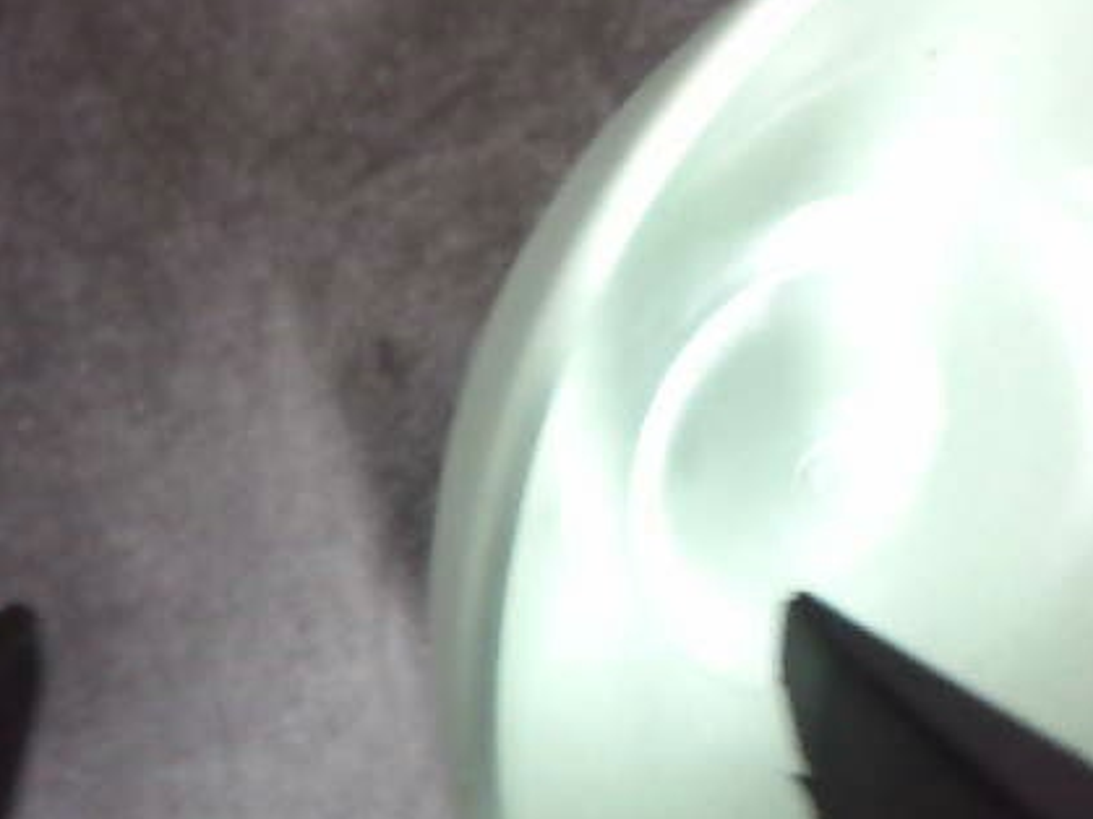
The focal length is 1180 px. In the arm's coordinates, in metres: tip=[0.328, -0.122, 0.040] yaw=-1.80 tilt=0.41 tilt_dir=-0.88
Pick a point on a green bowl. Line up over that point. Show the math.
Green bowl: at (859, 327)
Where the gripper would land: (383, 593)
Gap right in the image ~ 0.058 m
Gap up in the image ~ 0.031 m
Image right, in the arm's axes = (cos(yaw), sin(yaw)) = (cos(-1.80), sin(-1.80)) = (-0.227, -0.974)
Image up, in the arm's axes = (-sin(yaw), cos(yaw)) = (0.974, -0.227)
Move = gap right * image right + gap up * image up = 0.058 * (-0.227, -0.974) + 0.031 * (0.974, -0.227) = (0.017, -0.064) m
New position = tip + move = (0.328, -0.122) + (0.017, -0.064) = (0.345, -0.186) m
Distance to move = sqrt(0.017**2 + (-0.064)**2) = 0.066 m
Already lined up (within 0.02 m)? 0.066 >= 0.02, so no
